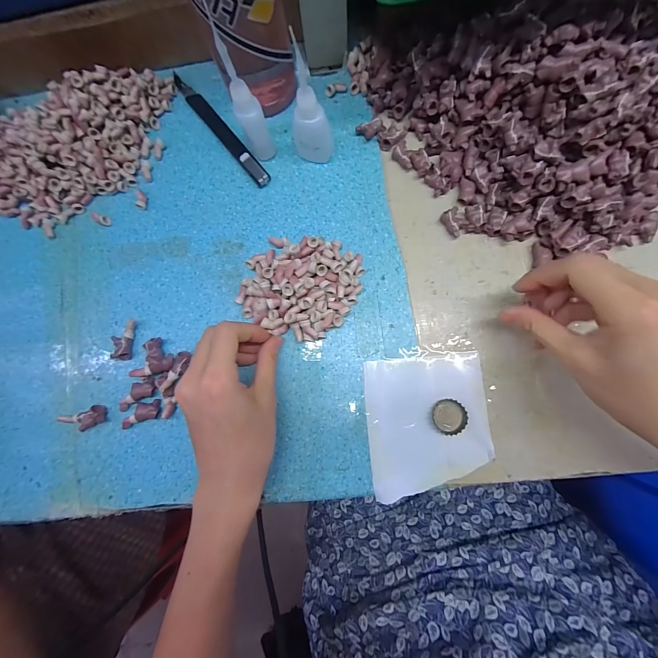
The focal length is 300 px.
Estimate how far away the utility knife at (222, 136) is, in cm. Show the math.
Edge pixels: (173, 74), (267, 184)
Physical span across the view: about 14.3 cm
Apparent span = sqrt((267 - 173)^2 + (184 - 74)^2) = 145 px
Distance from the camera = focal length * physical span / apparent span = 300 * 14.3 / 145 = 29.6 cm
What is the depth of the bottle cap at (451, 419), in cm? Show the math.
Edge pixels: (431, 417), (468, 417)
Physical span across the view: about 3.1 cm
Apparent span = 468 - 431 = 37 px
Distance from the camera = focal length * physical span / apparent span = 300 * 3.1 / 37 = 25.1 cm
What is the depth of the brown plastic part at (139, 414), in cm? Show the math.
Edge pixels: (122, 423), (161, 409)
Physical span across the view: about 3.7 cm
Apparent span = sqrt((161 - 122)^2 + (423 - 409)^2) = 41 px
Distance from the camera = focal length * physical span / apparent span = 300 * 3.7 / 41 = 27.1 cm
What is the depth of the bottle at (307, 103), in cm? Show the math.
Edge pixels: (289, 26), (321, 163)
Physical span across the view: about 11.4 cm
Apparent span = sqrt((321 - 289)^2 + (163 - 26)^2) = 141 px
Distance from the camera = focal length * physical span / apparent span = 300 * 11.4 / 141 = 24.3 cm
